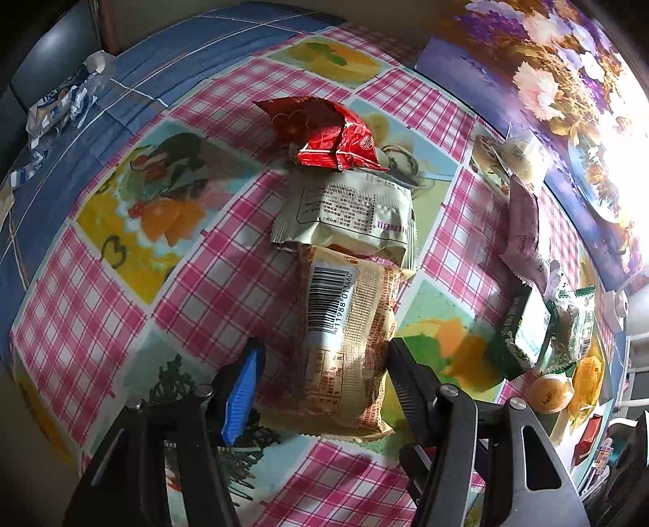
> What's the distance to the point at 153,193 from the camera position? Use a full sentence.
From where the picture was taken, the point at 153,193 is about 137 millimeters away.
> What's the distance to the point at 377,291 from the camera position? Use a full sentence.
From where the picture was taken, the point at 377,291 is about 115 millimeters away.
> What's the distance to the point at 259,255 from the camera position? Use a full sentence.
From where the picture was taken, the point at 259,255 is about 142 millimeters away.
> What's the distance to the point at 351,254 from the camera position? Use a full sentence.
From where the picture was taken, the point at 351,254 is about 141 millimeters away.
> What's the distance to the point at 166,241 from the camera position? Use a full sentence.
From where the picture was taken, the point at 166,241 is about 133 millimeters away.
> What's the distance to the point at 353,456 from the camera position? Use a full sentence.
From where the picture was taken, the point at 353,456 is about 123 millimeters away.
